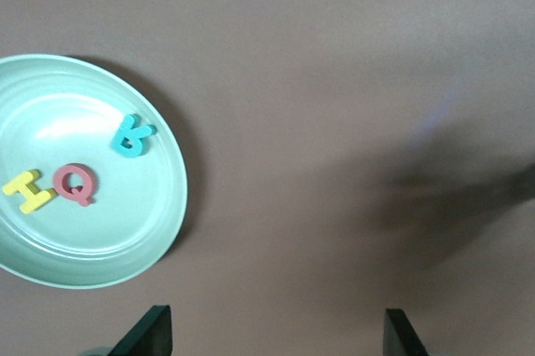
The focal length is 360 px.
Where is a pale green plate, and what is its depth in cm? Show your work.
Location: (140, 241)
Edge pixels: (93, 65), (93, 288)
Size in the image = 288 - 65 = 223 px
Actual size ≈ 19.3 cm
Distance = focal length × actual size / size in the image = 360 × 19.3 / 223 = 31.2 cm
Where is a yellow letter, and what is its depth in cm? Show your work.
Location: (29, 191)
Edge pixels: (17, 176), (40, 206)
Size in the image = √((40 - 17)² + (206 - 176)²) = 38 px
Actual size ≈ 3.1 cm
Distance = focal length × actual size / size in the image = 360 × 3.1 / 38 = 29.4 cm
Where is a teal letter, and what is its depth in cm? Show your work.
Location: (133, 135)
Edge pixels: (119, 128), (145, 144)
Size in the image = √((145 - 119)² + (144 - 128)²) = 31 px
Actual size ≈ 2.5 cm
Distance = focal length × actual size / size in the image = 360 × 2.5 / 31 = 29.0 cm
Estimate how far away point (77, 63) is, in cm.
26.9
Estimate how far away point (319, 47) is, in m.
0.31
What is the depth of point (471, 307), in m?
0.40
